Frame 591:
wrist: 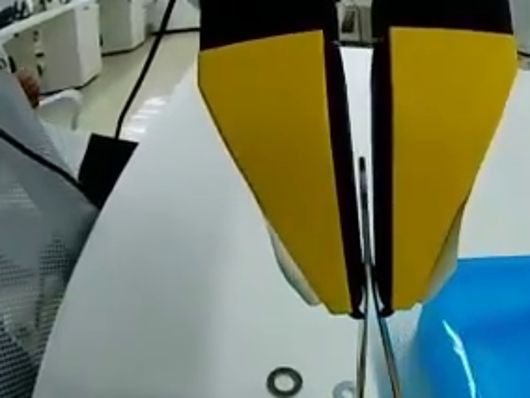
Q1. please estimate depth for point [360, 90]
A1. 56.0 centimetres

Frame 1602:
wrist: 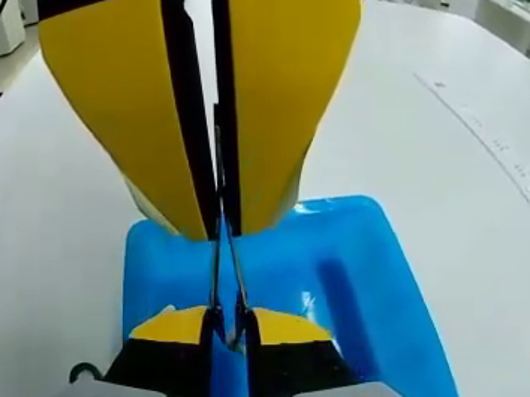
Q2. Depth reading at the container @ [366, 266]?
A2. 15.6 centimetres

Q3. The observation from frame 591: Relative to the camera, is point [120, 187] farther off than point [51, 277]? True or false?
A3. true

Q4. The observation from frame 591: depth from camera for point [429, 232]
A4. 5.7 centimetres

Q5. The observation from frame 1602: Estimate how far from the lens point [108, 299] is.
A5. 16.1 centimetres

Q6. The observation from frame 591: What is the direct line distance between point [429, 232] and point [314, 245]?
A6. 1.8 centimetres

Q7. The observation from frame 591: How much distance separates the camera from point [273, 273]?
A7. 26.4 centimetres

